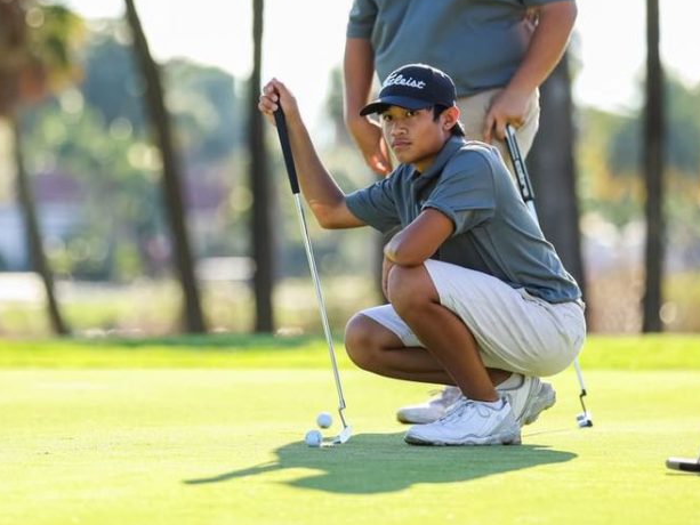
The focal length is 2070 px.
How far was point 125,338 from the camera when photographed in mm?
16515

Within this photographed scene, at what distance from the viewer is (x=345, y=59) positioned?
312 inches

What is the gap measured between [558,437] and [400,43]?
1.76 meters

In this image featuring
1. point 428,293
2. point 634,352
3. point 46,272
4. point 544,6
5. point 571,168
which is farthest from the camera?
point 46,272

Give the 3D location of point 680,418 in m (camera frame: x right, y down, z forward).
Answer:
(1.17, 0.55, 7.41)

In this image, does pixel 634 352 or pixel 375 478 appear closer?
pixel 375 478

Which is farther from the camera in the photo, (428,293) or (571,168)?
(571,168)

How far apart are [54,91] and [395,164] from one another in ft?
101

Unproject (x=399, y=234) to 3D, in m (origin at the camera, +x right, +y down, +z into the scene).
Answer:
(0.15, -0.08, 6.22)

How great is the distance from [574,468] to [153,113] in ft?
85.4

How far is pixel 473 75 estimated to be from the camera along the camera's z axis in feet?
24.5

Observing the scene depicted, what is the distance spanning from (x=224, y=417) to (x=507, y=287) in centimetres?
135

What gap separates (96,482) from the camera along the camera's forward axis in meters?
4.95

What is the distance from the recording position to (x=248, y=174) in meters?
31.2

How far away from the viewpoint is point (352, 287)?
48.9 m

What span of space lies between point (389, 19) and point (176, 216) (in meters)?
23.7

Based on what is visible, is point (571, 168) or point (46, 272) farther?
point (46, 272)

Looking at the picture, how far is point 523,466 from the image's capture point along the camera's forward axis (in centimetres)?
547

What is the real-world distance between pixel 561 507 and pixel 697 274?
108 feet

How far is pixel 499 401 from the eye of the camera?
248 inches

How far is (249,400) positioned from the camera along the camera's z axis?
26.6 feet

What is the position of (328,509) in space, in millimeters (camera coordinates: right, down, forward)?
(-48, 541, 4555)

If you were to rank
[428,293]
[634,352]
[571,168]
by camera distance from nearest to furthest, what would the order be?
[428,293] → [634,352] → [571,168]
